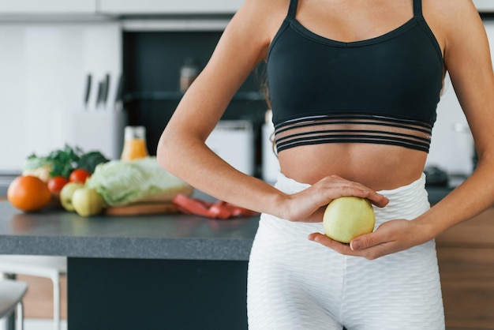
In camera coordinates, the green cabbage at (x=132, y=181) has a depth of 2.3m.
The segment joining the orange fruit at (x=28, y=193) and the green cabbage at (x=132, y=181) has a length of 0.2m.
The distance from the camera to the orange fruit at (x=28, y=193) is 2.3m.
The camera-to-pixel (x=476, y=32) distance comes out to 1.7m.
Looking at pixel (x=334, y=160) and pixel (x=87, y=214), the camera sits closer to pixel (x=334, y=160).
